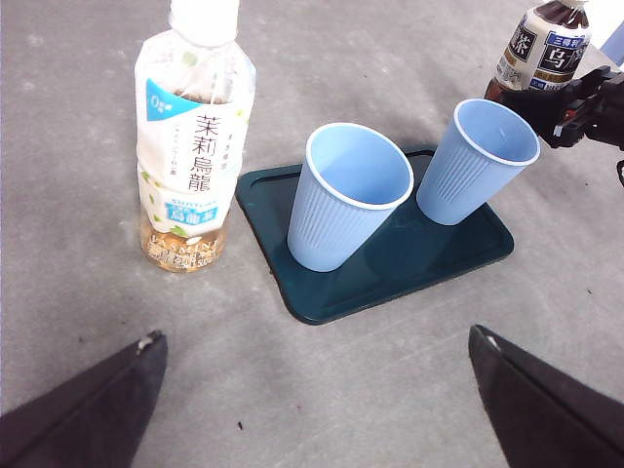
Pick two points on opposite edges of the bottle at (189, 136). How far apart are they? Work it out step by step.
Actual size ≈ 6.2 cm
Edge pixels: (137, 136), (245, 136)
Size in the image = 245 - 137 = 108 px
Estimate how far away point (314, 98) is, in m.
0.55
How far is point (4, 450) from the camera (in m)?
0.07
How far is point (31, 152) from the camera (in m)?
0.38
